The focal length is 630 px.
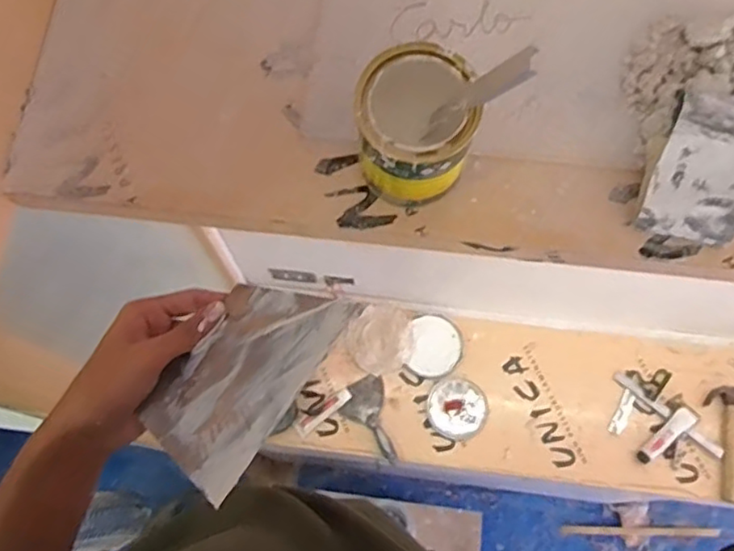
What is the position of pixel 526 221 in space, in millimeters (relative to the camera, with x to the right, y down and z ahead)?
(159, -54, 626)

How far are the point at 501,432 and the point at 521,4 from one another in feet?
3.853

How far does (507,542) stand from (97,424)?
2259mm

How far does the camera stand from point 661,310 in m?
1.654

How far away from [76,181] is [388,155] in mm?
344

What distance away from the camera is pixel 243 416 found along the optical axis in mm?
374

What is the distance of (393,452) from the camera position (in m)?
1.613

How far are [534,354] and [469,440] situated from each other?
0.292m

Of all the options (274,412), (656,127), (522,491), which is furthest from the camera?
(522,491)

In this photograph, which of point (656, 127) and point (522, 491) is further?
point (522, 491)

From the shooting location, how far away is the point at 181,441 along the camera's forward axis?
0.377m

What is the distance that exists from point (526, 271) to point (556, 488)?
1.057 meters

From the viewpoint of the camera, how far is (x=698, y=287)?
1.628 metres

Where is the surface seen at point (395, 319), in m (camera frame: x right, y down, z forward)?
(0.077, 0.119, 1.697)

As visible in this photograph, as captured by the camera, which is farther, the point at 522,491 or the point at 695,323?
the point at 522,491

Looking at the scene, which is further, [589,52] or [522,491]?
[522,491]

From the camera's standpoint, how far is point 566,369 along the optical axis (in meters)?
1.674

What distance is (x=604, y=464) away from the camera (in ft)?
5.221

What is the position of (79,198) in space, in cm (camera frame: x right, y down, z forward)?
(-29.7, -8.0, 64.4)

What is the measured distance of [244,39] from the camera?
2.230 ft

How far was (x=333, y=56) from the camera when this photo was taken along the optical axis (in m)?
0.683

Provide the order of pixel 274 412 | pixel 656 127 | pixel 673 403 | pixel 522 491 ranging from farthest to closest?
pixel 522 491 → pixel 673 403 → pixel 656 127 → pixel 274 412

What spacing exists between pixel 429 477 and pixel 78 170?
2025 mm
